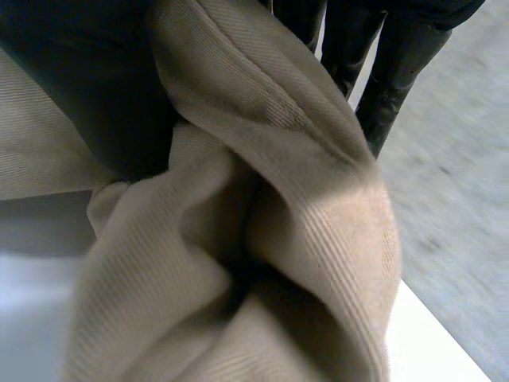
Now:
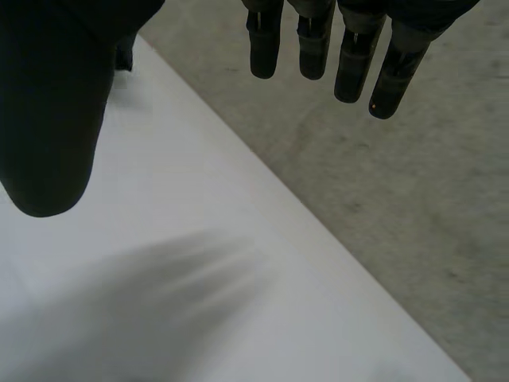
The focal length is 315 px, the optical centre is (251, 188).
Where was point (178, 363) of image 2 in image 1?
out of view
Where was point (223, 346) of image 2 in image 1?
out of view
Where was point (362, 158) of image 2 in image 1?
[444, 186]
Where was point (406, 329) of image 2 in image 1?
out of view
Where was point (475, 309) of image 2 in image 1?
out of view
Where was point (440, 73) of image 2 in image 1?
out of view
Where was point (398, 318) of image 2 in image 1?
out of view
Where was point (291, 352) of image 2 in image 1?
out of view
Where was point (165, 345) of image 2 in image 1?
out of view
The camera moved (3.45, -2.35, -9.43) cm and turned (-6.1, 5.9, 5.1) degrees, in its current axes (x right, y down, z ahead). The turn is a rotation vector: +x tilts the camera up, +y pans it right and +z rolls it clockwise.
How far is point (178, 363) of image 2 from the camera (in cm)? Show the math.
In image 1: out of view, so can't triangulate
Depth by eye ≈ 20.3 cm
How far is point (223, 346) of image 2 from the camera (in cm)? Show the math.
In image 1: out of view, so can't triangulate
Depth by eye ≈ 23.7 cm
